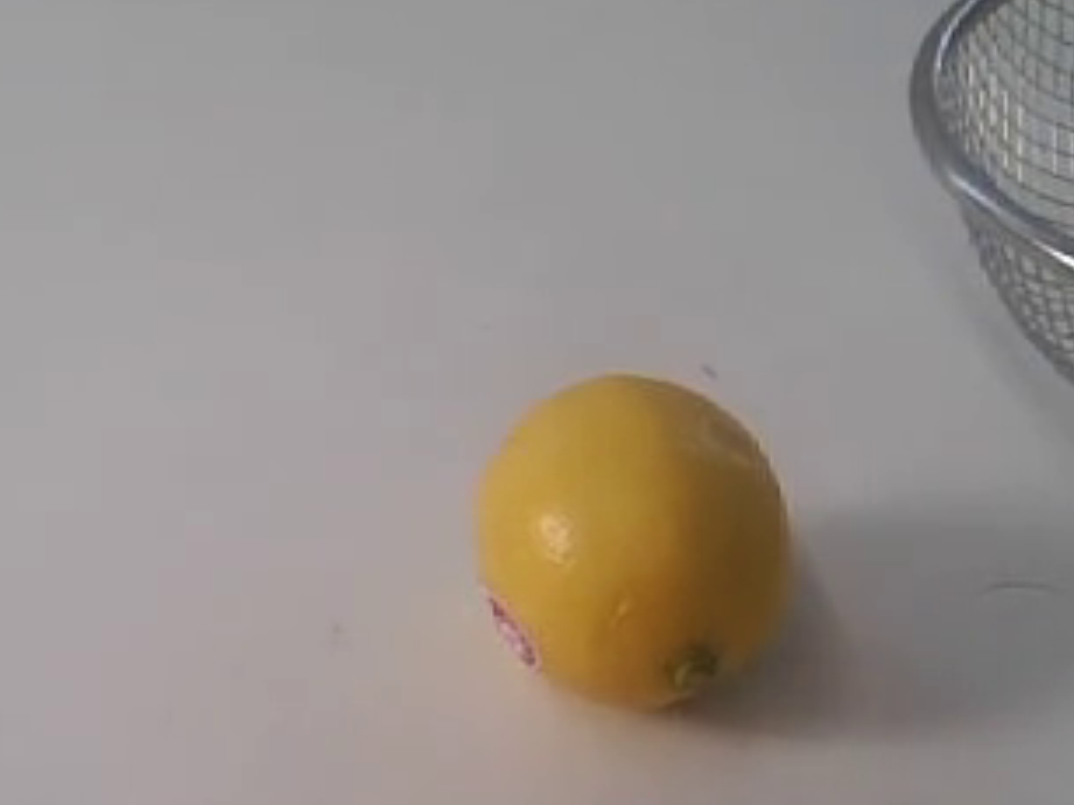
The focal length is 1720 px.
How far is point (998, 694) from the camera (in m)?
0.316
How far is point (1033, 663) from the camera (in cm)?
32.1
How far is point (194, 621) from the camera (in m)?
0.349
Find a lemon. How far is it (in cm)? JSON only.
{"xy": [631, 523], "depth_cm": 28.8}
